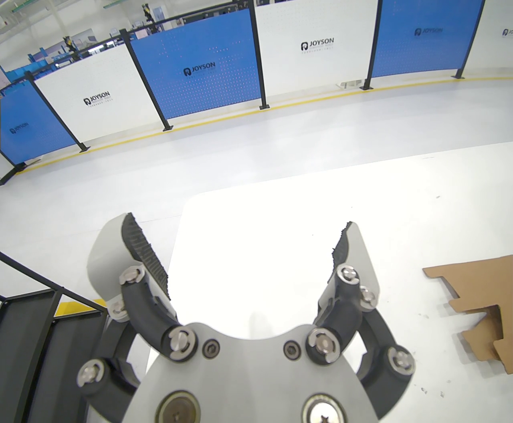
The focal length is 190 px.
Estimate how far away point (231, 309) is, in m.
0.30
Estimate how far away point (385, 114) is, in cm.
204.5
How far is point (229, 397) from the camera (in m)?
0.05
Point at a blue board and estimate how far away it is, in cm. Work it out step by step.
Location: (202, 65)
Edges: (146, 77), (255, 53)
Span in pixels = √((255 - 146)² + (77 - 53)²) = 112 px
Physical span ≈ 136.7 cm
Depth = focal length · physical span / span in pixels = 190 · 136.7 / 112 = 231.9 cm
